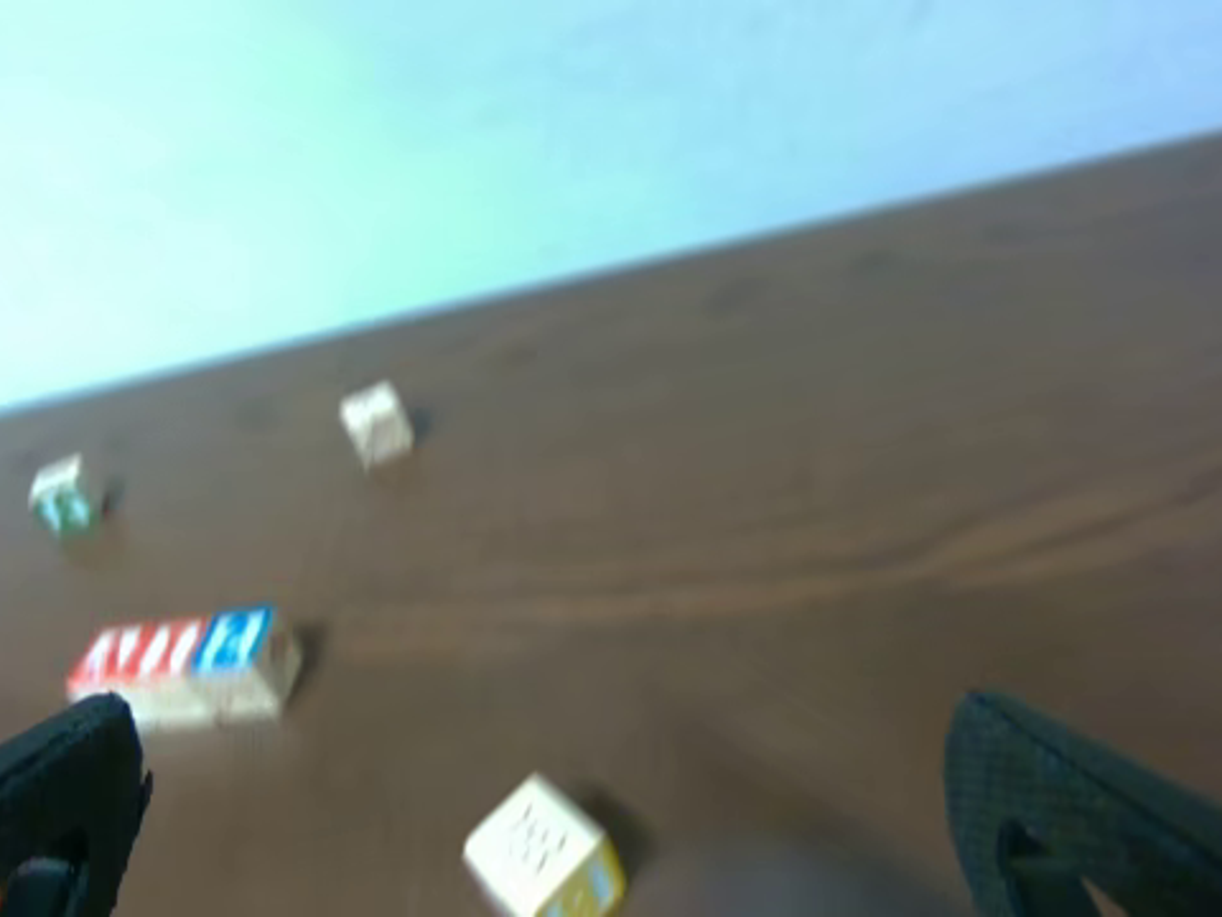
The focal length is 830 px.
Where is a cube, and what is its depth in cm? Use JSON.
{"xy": [64, 495], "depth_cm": 49.8}
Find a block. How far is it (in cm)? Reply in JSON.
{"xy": [370, 411], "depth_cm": 45.8}
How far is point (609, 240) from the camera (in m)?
0.610
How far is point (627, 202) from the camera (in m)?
0.593
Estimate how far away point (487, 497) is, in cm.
41.6
